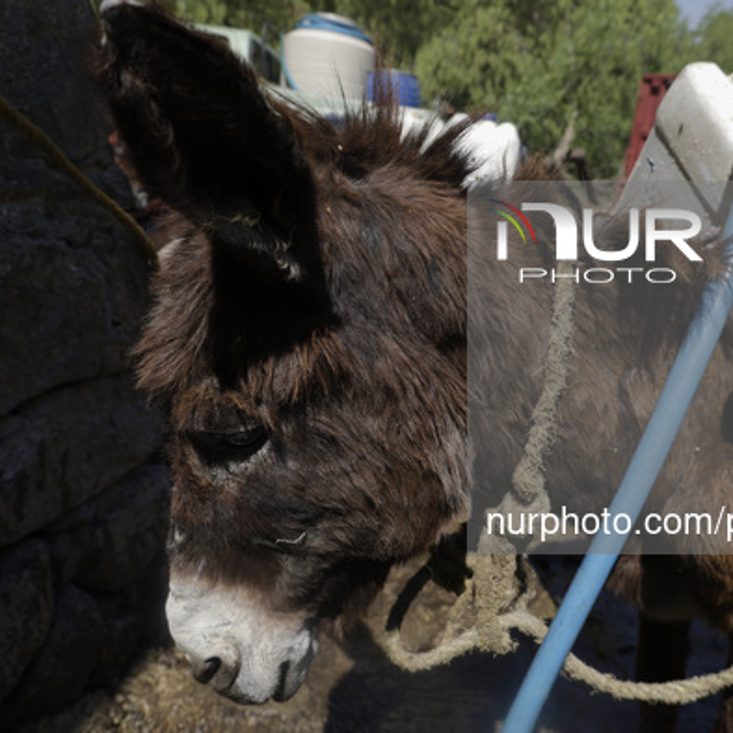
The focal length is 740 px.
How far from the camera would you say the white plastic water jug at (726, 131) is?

0.84m.

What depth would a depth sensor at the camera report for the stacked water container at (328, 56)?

2.71m.

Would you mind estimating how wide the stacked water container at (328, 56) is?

0.32m.

